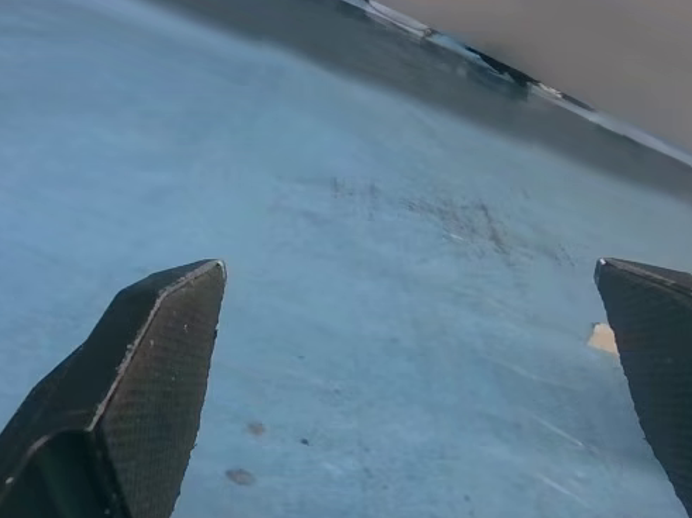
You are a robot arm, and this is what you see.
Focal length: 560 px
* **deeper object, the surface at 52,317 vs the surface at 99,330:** The surface at 52,317
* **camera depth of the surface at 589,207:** 18 inches
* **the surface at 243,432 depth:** 7 inches
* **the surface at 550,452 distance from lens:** 8 inches
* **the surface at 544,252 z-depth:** 14 inches
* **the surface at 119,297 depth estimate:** 3 inches
